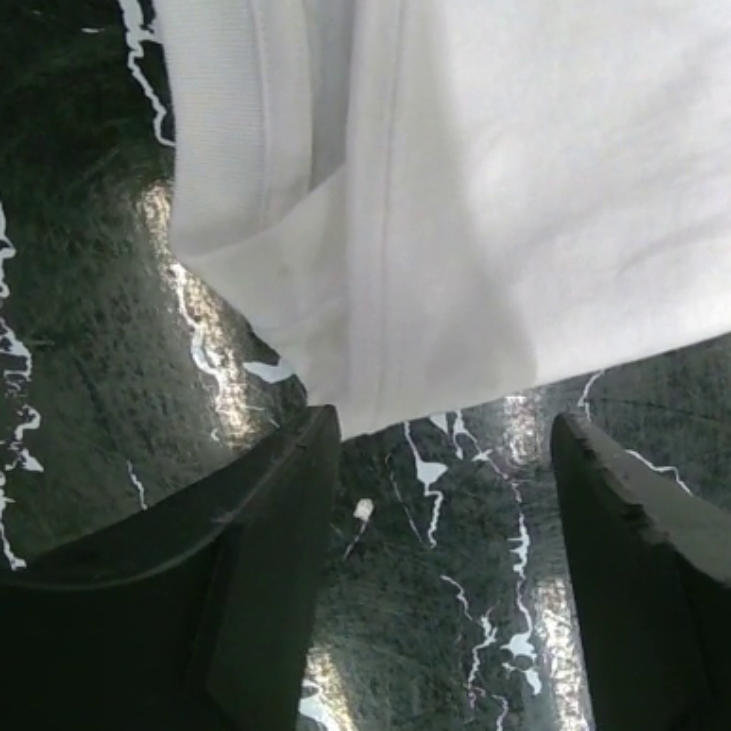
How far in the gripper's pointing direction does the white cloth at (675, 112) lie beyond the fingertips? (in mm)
64
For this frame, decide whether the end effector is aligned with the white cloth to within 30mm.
No.
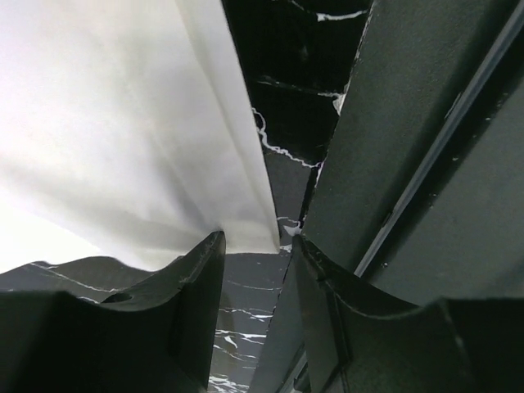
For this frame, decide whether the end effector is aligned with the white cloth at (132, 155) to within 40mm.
No.
